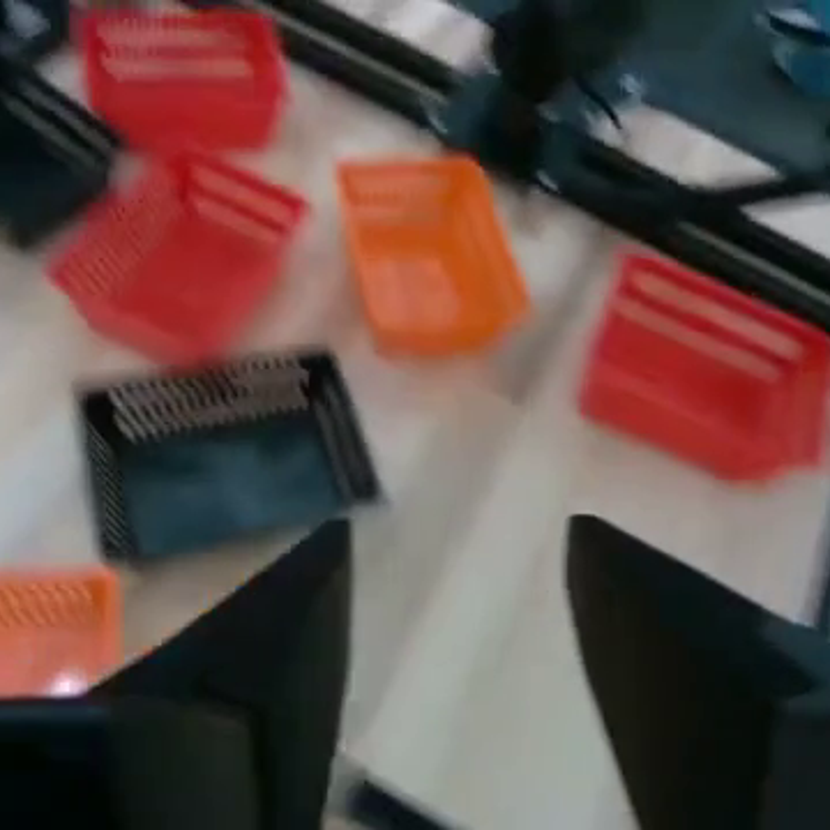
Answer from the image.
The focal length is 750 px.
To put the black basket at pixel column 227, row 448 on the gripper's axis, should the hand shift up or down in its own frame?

It's down.

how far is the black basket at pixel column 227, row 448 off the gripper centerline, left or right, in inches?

4.6 inches left.

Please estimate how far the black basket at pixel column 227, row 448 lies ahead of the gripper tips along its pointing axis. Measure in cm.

35.2 centimeters more.

